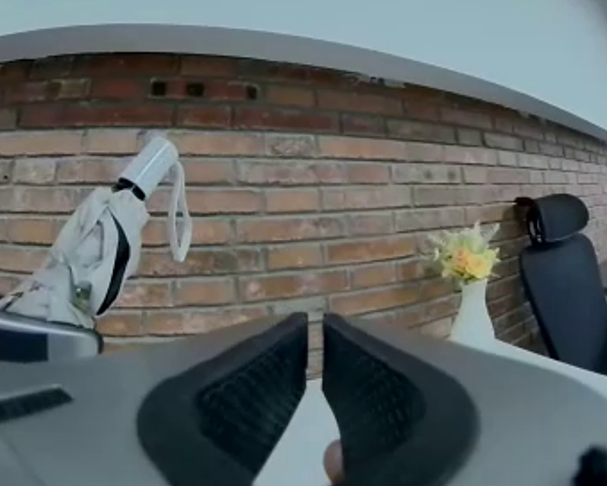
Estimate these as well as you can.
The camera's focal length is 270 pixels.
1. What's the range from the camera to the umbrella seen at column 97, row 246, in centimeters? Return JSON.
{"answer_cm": 17.1}
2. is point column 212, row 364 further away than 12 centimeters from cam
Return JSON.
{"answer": false}
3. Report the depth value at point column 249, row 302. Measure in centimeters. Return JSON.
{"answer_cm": 55.1}
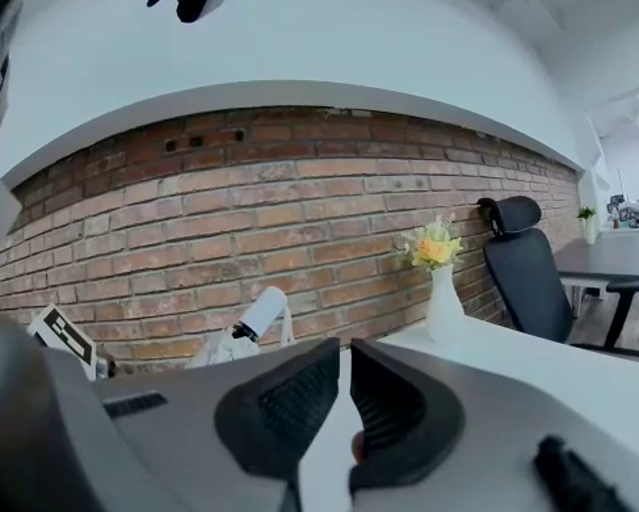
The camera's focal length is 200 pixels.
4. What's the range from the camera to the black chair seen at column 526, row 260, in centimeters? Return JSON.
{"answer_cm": 49.9}
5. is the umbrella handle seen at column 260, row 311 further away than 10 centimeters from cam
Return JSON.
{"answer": true}
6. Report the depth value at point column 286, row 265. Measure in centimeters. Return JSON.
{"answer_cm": 50.6}
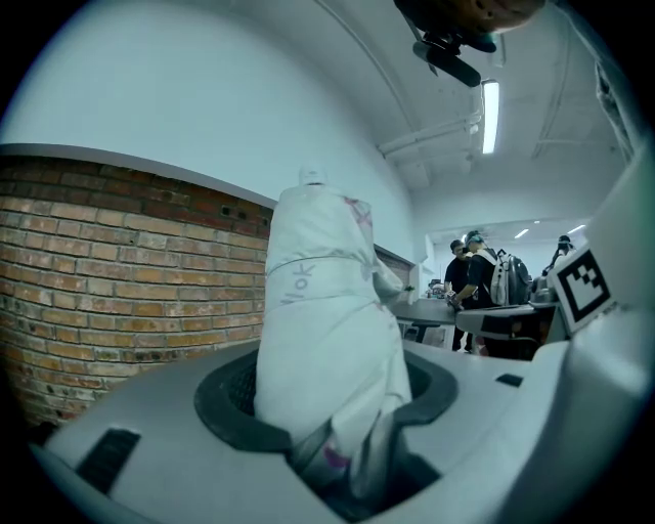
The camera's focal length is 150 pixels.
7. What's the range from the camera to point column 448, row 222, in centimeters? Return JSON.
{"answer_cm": 265.2}
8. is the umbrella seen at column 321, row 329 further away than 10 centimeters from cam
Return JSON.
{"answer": false}
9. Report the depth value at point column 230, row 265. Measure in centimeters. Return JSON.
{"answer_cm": 59.8}
